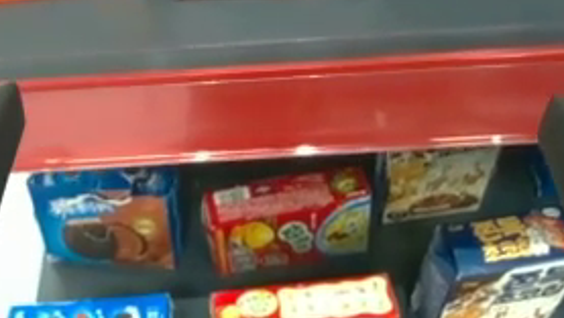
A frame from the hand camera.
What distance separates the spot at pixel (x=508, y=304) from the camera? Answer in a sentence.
The depth is 52.3 centimetres.

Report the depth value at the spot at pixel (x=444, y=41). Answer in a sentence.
The depth is 27.0 centimetres.

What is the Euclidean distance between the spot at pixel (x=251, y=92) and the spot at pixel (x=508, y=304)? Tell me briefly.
Roughly 34.4 centimetres.

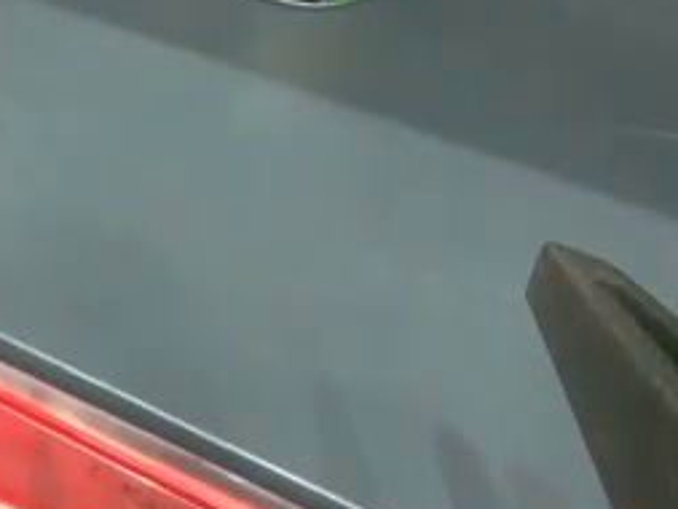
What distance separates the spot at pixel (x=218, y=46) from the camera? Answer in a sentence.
The depth is 31.1 centimetres.

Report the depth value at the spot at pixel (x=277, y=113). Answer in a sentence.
The depth is 29.7 centimetres.

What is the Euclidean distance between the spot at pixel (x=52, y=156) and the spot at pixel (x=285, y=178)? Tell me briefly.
Roughly 7.3 centimetres.

